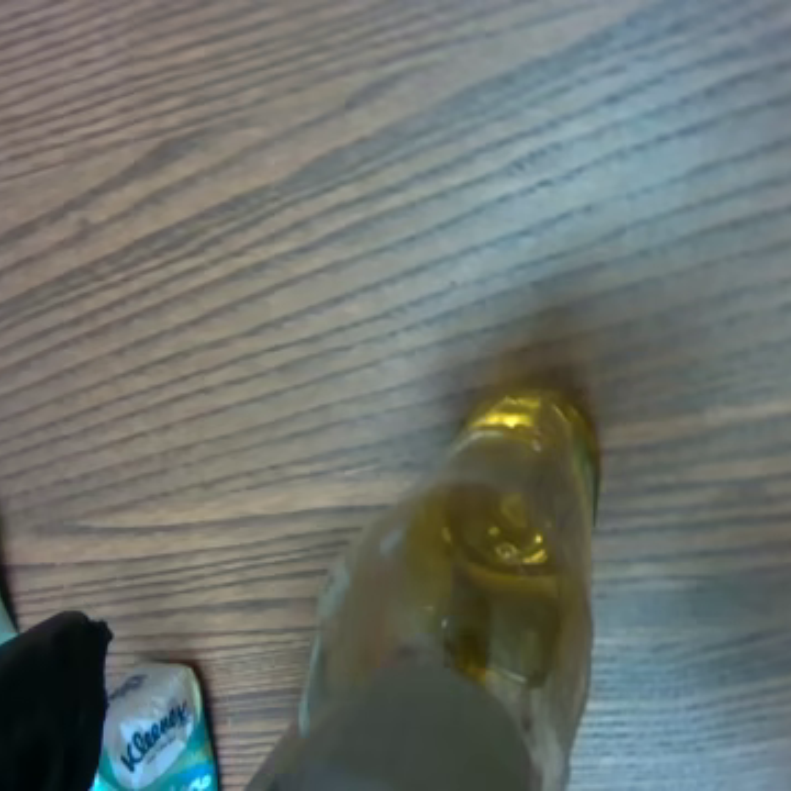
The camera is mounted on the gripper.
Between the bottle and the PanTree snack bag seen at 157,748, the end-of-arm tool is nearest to the bottle.
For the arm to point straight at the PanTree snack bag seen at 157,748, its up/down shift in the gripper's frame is 0.130 m down.
